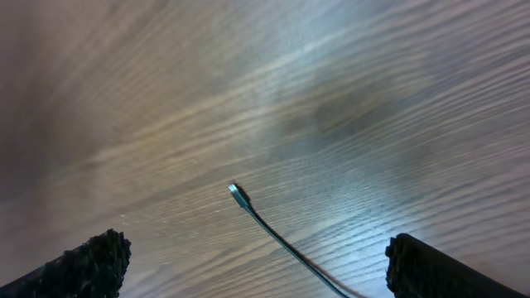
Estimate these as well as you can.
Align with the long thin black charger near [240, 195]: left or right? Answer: left
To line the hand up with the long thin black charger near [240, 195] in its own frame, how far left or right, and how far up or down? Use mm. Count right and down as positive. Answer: (-24, 91)
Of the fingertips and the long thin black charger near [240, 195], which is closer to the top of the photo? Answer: the long thin black charger near [240, 195]
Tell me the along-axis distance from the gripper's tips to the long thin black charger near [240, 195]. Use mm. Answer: 163
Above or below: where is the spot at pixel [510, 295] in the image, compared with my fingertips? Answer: below
